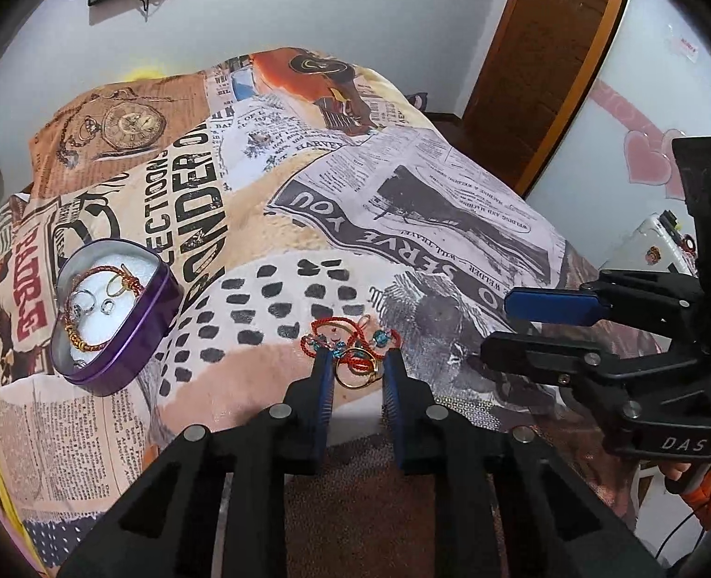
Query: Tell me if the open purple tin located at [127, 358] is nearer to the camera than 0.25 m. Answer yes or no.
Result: Yes
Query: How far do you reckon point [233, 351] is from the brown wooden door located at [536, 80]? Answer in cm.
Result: 199.6
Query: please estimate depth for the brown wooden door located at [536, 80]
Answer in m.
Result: 1.112
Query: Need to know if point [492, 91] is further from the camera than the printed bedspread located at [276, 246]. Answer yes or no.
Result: Yes
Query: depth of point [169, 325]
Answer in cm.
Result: 15.1
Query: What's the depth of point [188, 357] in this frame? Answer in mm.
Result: 113
